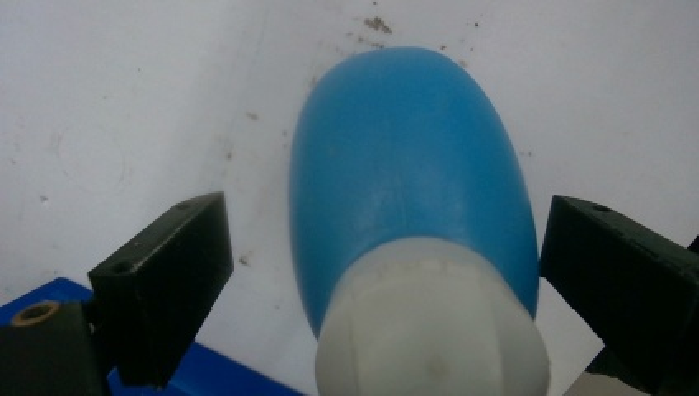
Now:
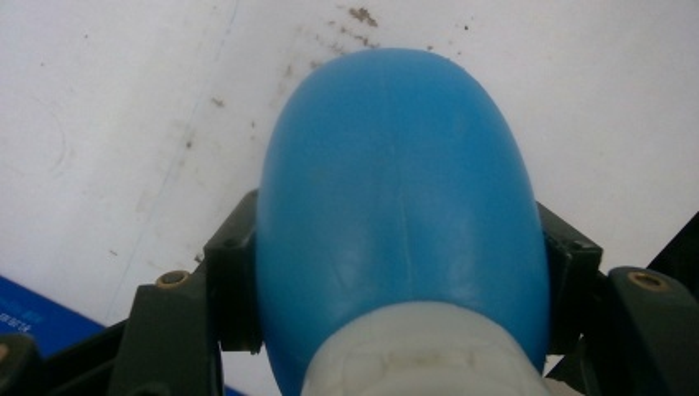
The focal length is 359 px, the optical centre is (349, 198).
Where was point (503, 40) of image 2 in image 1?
[514, 32]
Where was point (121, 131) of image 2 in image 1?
[170, 148]
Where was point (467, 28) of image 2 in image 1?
[477, 25]
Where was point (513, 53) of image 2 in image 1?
[525, 44]
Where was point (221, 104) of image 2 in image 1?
[255, 117]
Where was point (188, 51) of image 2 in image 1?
[224, 73]
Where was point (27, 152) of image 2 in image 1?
[95, 174]
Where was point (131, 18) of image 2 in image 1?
[174, 50]
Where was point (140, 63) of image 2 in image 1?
[184, 87]
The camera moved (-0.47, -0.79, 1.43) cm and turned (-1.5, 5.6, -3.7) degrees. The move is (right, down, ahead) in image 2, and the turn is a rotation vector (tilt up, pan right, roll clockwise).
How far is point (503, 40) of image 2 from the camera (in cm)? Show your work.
In image 1: (514, 32)
Lens distortion: small
With the camera's turn undone = (514, 32) rotated by (1.5, -5.6, 3.7) degrees = (485, 37)
Shift in x = 485 - 503 = -18 px
Pixels from centre = 485 - 349 = 136 px
Depth = (focal length * move right - pixels from centre * move ahead) / shift = (359 * (-0.47) - 136 * 1.43) / (-18) = (-168.73 - 194.48) / (-18) = -363.21 / (-18) = 20.2 cm
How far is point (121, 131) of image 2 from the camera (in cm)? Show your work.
In image 1: (170, 148)
Lens distortion: small
With the camera's turn undone = (170, 148) rotated by (1.5, -5.6, 3.7) degrees = (127, 122)
Shift in y = 122 - 131 = -9 px, too small to triangulate
Estimated depth: about 21.5 cm
